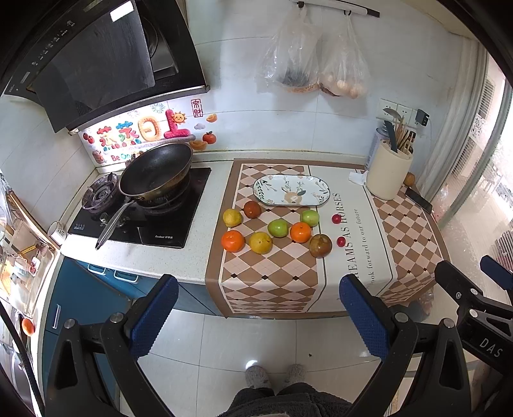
(1) Actual length of the empty oval patterned plate located at (291, 191), please.
Solution: 0.28 m
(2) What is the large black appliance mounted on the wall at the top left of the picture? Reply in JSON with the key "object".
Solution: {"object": "range hood"}
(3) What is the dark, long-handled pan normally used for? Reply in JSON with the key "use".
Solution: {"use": "frying or cooking food"}
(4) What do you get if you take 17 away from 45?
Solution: It's 28
(5) Which has more distance from the camera: the empty oval patterned plate located at (291, 191) or the dark red fruit located at (252, 208)?
Solution: the empty oval patterned plate
(6) How far into the scene is the brown-red apple located at (320, 245), counting from the camera?
Solution: 0.52 m
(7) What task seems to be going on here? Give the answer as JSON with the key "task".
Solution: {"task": "picking up fruit from the counter, perhaps to put it on the plate"}
